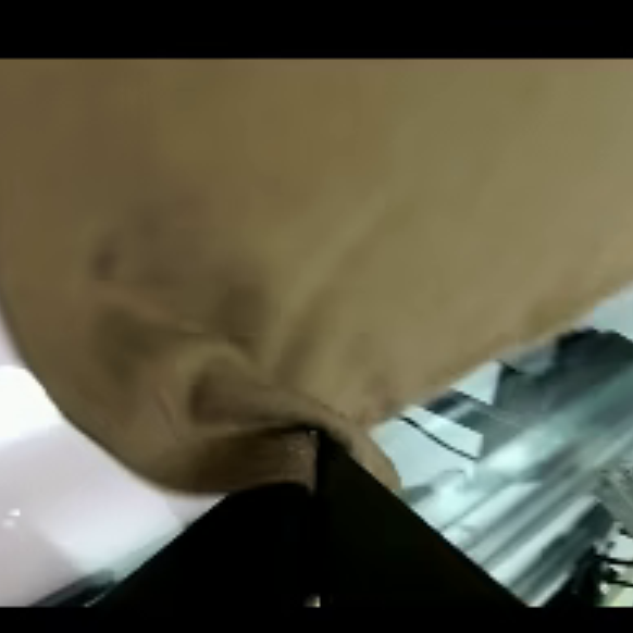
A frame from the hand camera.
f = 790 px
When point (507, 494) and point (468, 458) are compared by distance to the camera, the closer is point (468, 458).
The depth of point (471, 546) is 16 inches.
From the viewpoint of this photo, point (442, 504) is 14 inches away.
